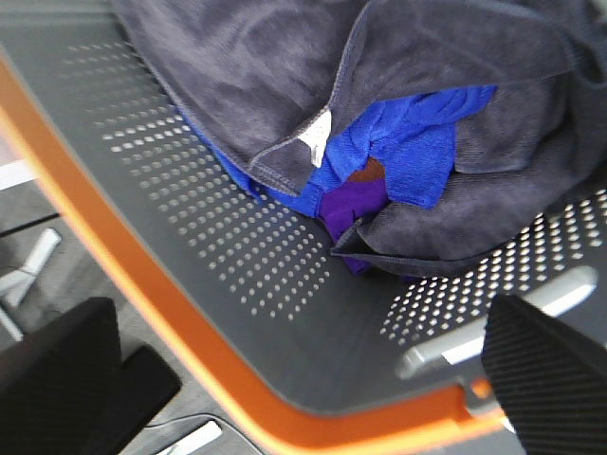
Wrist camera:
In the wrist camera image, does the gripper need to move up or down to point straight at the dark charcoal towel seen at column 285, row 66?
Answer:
To point right at the dark charcoal towel seen at column 285, row 66, the image-frame shift for the gripper is up.
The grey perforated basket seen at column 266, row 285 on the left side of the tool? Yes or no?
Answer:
yes
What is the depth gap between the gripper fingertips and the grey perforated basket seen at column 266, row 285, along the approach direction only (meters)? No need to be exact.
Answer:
Measured along the approach axis, the fingertips are short of the grey perforated basket seen at column 266, row 285 by 0.19 m.
